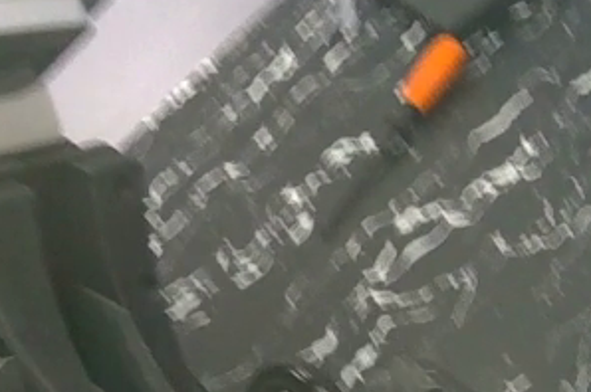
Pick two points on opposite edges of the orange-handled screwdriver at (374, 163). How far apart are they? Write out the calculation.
Physical size: about 18.0 cm
Opposite edges: (325, 237), (456, 41)
Size in pixels = sqrt((456 - 325)^2 + (237 - 41)^2) = 236 px
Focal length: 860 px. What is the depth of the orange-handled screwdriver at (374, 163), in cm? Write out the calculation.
Depth = focal length * physical size / size in pixels = 860 * 18.0 / 236 = 65.6 cm
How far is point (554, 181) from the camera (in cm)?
55.6
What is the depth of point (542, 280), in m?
0.516
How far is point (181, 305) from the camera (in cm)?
67.5
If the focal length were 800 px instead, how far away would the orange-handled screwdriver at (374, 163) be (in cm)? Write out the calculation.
Depth = focal length * physical size / size in pixels = 800 * 18.0 / 236 = 61.0 cm
